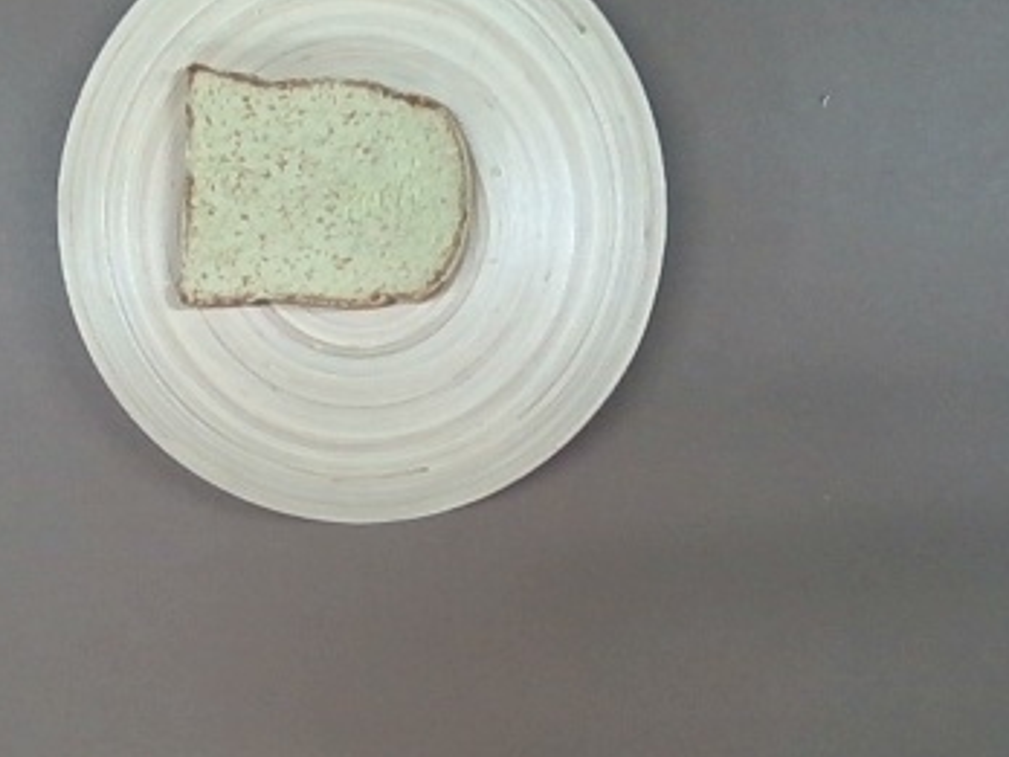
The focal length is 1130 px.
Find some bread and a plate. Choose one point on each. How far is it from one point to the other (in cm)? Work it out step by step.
Bread: pixel (326, 195), depth ~ 56.3 cm
Plate: pixel (398, 413), depth ~ 59.2 cm
Offset in the image plane ~ 11.3 cm
Depth offset = 59.2 - 56.3 = 2.9 cm
Distance = sqrt(offset in the image plane**2 + depth offset**2) = sqrt(11.3**2 + 2.9**2) = 11.7 cm
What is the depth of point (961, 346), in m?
0.59
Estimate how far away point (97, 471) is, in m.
0.63
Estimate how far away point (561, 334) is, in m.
0.57
